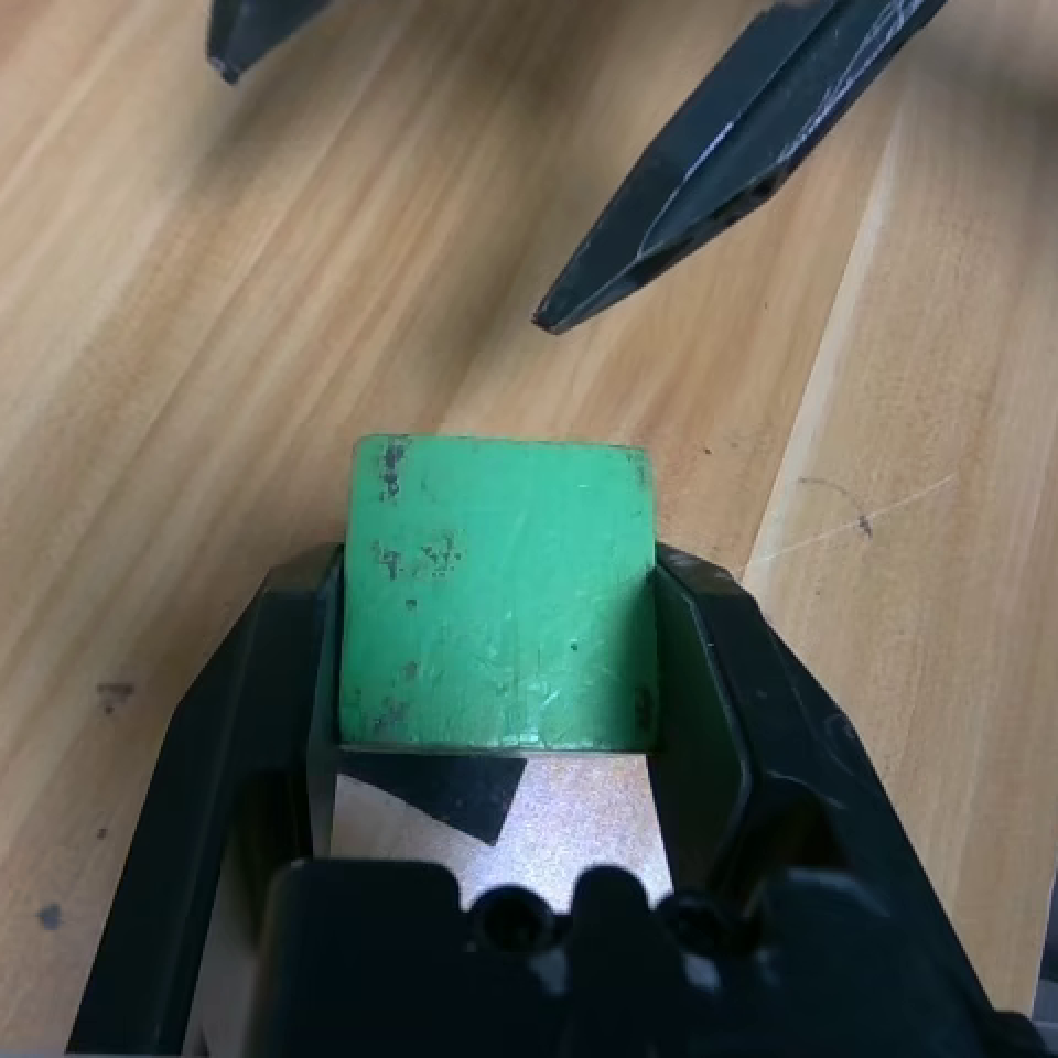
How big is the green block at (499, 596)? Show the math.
Actual size ≈ 4.0 cm
Opposite edges: (499, 441), (499, 750)
Apparent size = 750 - 441 = 309 px
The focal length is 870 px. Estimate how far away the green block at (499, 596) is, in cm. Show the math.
Depth = focal length · actual size / apparent size = 870 · 4.0 / 309 = 11.3 cm
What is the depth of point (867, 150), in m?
0.248
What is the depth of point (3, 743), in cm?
17.2
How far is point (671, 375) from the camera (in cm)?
21.7
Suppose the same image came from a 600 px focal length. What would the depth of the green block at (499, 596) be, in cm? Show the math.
Depth = focal length · actual size / apparent size = 600 · 4.0 / 309 = 7.8 cm
